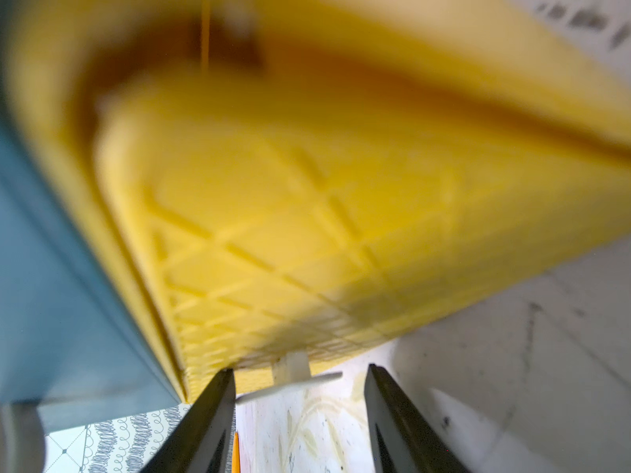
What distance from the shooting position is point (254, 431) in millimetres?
348

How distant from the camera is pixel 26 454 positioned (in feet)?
0.198

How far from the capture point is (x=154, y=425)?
0.496m

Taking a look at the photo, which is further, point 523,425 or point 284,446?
point 284,446

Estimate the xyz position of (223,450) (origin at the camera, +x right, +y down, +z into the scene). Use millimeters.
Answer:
(-29, 62, 82)

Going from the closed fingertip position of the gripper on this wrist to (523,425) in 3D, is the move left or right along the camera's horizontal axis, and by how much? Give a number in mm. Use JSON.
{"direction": "right", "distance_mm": 54}

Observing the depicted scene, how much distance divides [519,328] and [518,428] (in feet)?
0.071

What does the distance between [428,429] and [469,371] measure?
0.063 ft

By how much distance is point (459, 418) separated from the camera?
0.079m

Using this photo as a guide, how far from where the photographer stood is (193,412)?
71 millimetres

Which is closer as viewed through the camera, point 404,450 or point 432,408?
point 404,450

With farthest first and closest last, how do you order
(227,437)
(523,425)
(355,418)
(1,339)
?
(355,418), (227,437), (523,425), (1,339)

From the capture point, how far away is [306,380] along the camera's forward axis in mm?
86

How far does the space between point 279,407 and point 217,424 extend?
19.5 centimetres

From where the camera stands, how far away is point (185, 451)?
0.059m

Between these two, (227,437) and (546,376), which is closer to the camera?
(546,376)

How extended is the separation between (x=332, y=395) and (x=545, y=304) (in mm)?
119

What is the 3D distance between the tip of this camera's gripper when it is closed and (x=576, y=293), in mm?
80

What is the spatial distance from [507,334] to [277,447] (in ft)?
0.832

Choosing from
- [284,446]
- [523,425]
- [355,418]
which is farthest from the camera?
[284,446]

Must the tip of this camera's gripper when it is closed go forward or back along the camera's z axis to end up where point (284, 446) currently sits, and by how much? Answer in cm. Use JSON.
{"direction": "forward", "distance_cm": 13.2}

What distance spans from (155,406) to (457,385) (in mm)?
132

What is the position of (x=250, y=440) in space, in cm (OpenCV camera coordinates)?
(-9.2, 26.4, 36.8)

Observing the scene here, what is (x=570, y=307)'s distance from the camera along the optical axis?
0.057 metres

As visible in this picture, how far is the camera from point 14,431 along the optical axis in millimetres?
59

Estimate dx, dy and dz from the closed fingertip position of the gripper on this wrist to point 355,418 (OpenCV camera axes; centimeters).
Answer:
(2.5, 3.1, 3.3)

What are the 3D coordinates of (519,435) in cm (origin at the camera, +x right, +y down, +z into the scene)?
(4.7, 4.3, 6.6)
